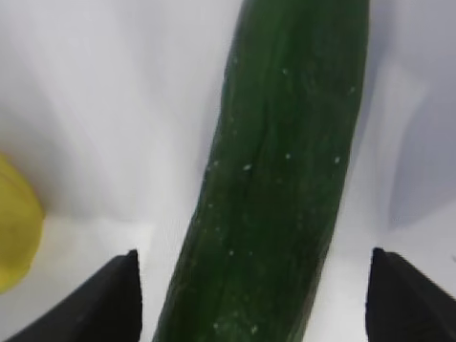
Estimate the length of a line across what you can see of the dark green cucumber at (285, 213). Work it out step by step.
Physical span ≈ 3.5 cm
Endpoints: (201, 191), (333, 226)
Apparent span = sqrt((333 - 201)^2 + (226 - 191)^2) = 137 px
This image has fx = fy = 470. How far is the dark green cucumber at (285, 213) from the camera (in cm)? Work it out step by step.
Depth = focal length * physical span / apparent span = 470 * 3.5 / 137 = 12.0 cm
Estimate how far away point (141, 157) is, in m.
0.156
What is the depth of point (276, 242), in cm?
11.1
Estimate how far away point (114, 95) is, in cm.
15.7
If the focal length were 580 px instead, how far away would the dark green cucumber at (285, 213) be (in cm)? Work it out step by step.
Depth = focal length * physical span / apparent span = 580 * 3.5 / 137 = 14.8 cm
